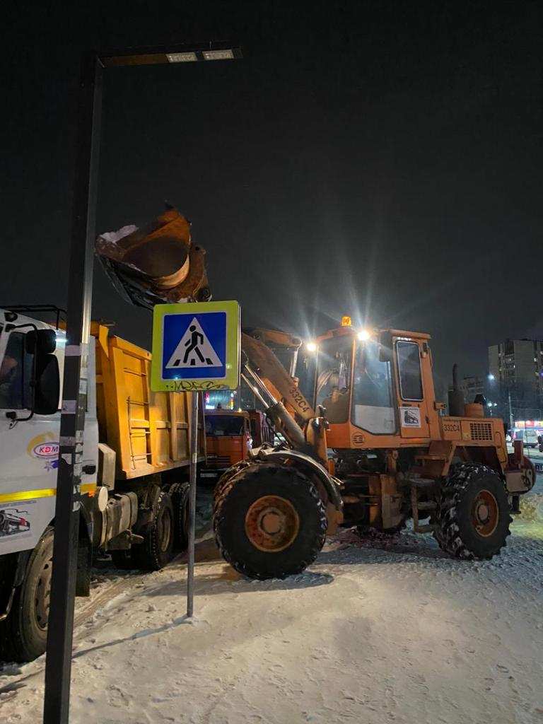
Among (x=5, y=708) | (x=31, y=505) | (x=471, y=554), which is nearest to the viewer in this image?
(x=5, y=708)

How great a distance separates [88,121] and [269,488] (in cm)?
456

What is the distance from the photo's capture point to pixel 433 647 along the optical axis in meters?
4.33

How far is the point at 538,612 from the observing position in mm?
5238

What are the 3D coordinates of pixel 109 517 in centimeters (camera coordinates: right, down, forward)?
(-188, 180, 597)

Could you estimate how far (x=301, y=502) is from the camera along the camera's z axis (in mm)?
6434

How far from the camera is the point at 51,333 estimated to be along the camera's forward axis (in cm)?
405

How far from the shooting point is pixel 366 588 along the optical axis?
5773mm

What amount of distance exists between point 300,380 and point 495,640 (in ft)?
17.0

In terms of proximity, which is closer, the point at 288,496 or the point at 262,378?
the point at 288,496

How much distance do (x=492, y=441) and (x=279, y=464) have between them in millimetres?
4699

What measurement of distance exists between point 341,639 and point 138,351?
4.58 m

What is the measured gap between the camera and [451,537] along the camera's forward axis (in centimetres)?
769

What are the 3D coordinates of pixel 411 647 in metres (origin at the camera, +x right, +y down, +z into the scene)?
(1.17, 2.39, 4.31)

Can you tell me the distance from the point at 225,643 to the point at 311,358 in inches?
212

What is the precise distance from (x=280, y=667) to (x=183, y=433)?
5791 mm

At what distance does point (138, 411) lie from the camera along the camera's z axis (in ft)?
23.3

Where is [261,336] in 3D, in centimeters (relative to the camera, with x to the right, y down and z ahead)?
(-15, -40, 814)

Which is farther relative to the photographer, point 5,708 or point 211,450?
point 211,450

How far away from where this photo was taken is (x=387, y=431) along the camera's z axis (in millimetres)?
8234

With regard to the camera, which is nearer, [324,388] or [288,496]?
[288,496]

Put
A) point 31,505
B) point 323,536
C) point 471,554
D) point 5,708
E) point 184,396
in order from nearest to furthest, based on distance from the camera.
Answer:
point 5,708
point 31,505
point 323,536
point 471,554
point 184,396

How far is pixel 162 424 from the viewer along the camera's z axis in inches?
317
